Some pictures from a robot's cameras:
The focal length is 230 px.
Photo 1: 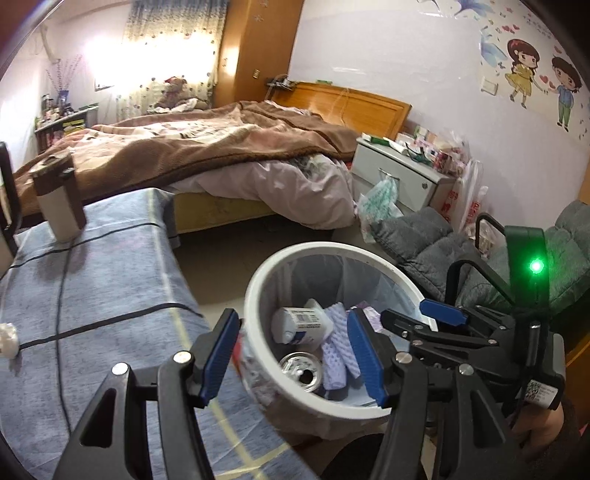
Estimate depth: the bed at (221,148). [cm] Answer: 67 cm
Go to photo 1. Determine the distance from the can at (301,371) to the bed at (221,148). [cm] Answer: 70 cm
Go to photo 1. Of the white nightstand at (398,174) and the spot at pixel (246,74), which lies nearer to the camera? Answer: the white nightstand at (398,174)
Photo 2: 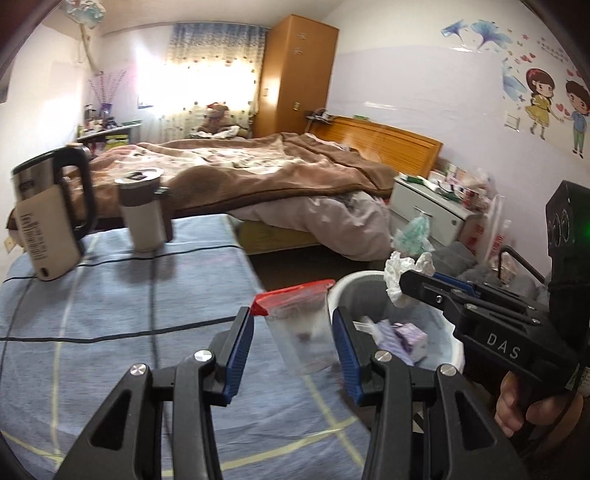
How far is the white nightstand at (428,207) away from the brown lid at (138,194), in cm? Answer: 97 cm
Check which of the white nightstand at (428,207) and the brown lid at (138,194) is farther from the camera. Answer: the white nightstand
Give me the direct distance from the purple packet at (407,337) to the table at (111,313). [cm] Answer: 45 cm
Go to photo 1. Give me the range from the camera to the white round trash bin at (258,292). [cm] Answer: 23 cm
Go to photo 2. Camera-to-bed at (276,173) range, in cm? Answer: 86 cm
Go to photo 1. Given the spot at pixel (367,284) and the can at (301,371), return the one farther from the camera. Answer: the spot at pixel (367,284)
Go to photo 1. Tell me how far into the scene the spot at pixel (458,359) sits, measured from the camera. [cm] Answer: 10 cm
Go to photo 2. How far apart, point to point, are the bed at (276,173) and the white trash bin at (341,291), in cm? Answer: 65 cm
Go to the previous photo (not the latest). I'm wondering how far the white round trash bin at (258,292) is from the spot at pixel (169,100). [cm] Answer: 265 cm
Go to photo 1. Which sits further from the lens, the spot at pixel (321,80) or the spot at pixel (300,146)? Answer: the spot at pixel (321,80)
